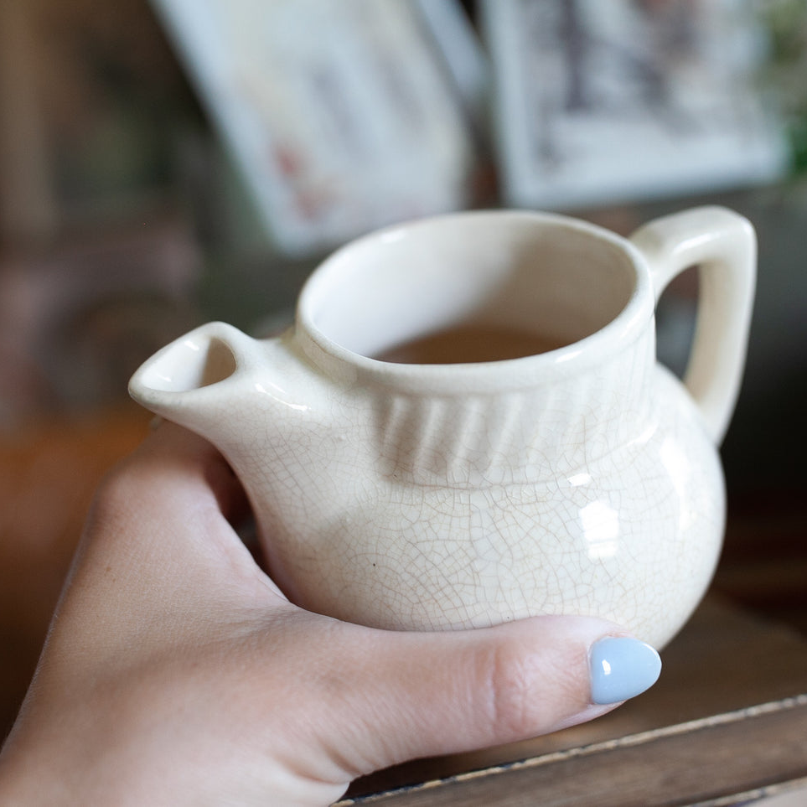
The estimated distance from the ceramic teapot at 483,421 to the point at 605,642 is 51 millimetres.
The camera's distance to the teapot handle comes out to 298 millimetres.
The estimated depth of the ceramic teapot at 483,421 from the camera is 243 millimetres.
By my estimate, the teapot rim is 238 millimetres from the camera.
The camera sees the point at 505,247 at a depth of 300 millimetres.
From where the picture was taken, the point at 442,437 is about 246 millimetres away.
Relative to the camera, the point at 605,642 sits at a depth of 248 millimetres.
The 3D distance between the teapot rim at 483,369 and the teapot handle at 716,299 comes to 88 millimetres.
